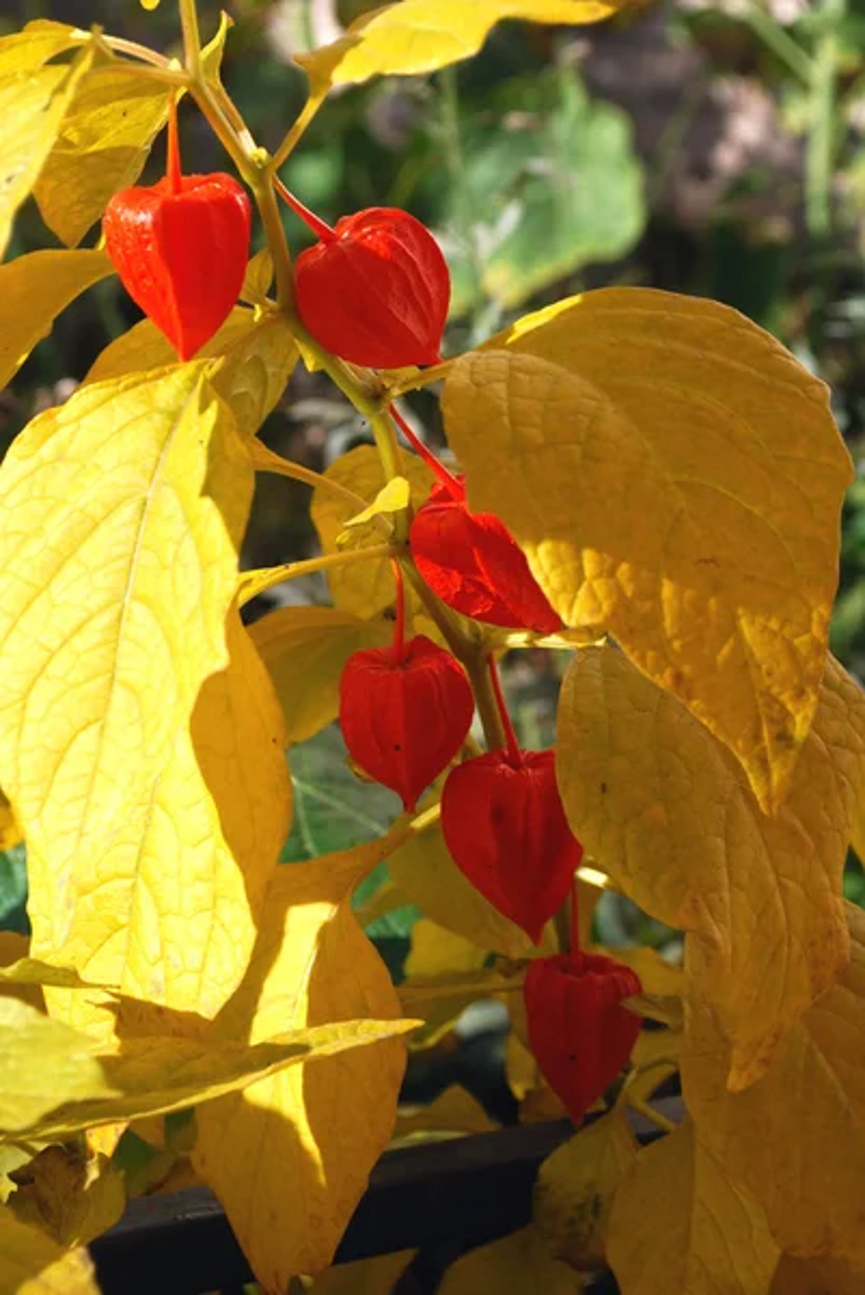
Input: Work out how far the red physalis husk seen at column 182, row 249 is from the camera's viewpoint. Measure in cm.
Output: 74
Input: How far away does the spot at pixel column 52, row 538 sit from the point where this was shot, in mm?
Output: 747
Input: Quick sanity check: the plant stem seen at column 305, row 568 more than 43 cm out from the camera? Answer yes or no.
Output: yes
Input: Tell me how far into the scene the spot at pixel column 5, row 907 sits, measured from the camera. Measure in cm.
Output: 108
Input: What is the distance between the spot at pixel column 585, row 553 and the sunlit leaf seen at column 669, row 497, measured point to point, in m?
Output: 0.04
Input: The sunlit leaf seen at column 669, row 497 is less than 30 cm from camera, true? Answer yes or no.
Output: no
